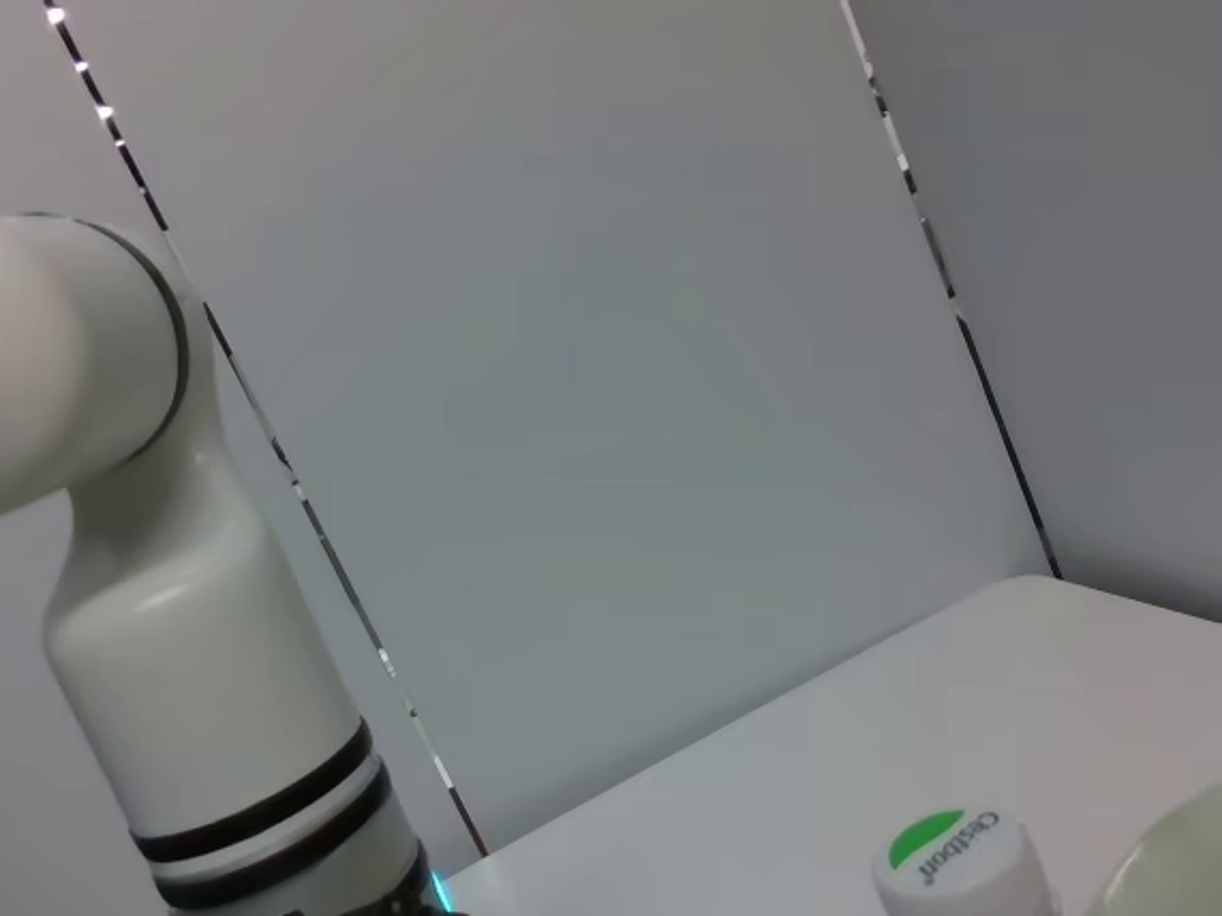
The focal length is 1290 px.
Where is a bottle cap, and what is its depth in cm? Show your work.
Position in the image: (961, 887)
Edges: (889, 915), (1036, 856)
Size in pixels = √((1036 − 889)² + (915 − 856)²) = 158 px
Physical size ≈ 3.1 cm
Depth = focal length × physical size / size in pixels = 1290 × 3.1 / 158 = 25.3 cm
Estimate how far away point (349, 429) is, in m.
0.74
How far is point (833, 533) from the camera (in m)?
0.81
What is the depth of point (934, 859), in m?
0.26
